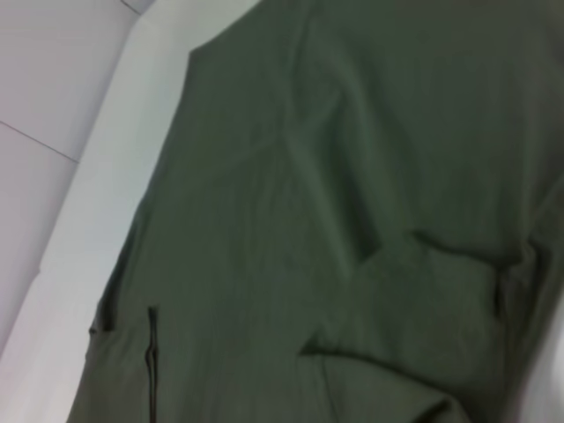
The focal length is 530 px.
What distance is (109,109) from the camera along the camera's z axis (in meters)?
0.983

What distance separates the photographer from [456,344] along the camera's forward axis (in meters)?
0.250

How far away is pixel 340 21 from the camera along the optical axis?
48.4 cm

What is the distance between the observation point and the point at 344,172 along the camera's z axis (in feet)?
1.234

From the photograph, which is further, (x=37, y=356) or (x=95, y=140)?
(x=95, y=140)

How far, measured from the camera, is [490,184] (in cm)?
28.2

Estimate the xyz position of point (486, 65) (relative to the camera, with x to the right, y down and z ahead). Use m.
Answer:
(0.120, -0.090, 0.326)

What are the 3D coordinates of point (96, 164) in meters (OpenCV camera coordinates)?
(-0.316, -0.082, 0.891)

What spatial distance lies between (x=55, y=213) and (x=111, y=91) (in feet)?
0.858

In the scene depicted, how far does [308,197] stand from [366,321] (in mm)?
123

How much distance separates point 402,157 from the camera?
0.341 meters

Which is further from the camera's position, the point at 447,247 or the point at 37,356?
the point at 37,356

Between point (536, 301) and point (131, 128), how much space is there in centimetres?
70.8

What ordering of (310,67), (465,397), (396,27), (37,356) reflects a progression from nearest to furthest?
(465,397), (396,27), (310,67), (37,356)

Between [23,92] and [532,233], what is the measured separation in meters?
0.936

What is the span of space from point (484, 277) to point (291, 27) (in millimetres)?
386

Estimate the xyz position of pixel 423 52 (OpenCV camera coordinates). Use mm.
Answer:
(95, -113, 376)

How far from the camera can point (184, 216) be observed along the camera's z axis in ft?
1.790

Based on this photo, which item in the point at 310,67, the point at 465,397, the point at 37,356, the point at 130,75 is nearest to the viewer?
the point at 465,397

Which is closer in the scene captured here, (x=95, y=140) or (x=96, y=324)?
(x=96, y=324)

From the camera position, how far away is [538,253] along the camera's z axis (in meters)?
0.246

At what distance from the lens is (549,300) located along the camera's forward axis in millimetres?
233

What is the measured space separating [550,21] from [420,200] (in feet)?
0.403
